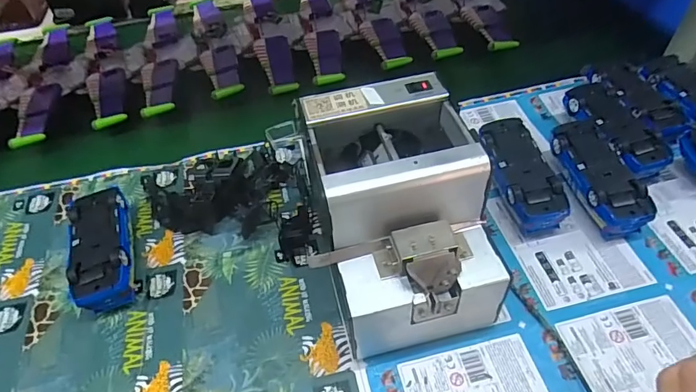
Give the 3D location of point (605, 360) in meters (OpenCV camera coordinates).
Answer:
(0.209, 0.134, 0.371)

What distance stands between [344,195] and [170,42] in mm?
539

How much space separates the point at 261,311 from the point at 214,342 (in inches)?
1.85

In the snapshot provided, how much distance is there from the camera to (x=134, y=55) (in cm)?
69.0

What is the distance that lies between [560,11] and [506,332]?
0.84 m

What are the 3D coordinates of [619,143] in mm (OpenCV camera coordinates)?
(283, -55, 476)

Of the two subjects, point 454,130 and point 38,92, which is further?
point 38,92

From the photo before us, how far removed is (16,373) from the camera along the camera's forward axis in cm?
39.3

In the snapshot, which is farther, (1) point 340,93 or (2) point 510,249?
(2) point 510,249

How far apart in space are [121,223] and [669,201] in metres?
0.56

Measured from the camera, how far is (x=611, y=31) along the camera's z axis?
0.87 metres

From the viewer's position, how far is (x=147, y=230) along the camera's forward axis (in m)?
0.49

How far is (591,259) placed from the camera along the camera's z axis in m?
0.43

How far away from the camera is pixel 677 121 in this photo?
50.6 centimetres

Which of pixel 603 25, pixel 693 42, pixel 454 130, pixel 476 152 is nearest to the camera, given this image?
pixel 476 152

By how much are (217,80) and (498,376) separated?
50.0 cm

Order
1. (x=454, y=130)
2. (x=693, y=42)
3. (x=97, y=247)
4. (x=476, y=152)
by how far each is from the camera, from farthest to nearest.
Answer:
(x=693, y=42) → (x=97, y=247) → (x=454, y=130) → (x=476, y=152)

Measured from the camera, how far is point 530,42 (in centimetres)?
105.0

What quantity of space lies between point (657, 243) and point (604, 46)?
609 mm

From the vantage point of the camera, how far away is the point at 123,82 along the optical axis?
647 mm

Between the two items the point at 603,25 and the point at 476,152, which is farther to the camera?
the point at 603,25

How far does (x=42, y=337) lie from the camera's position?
414mm

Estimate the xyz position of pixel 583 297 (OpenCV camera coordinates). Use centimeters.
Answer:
(21.1, 9.1, 40.9)
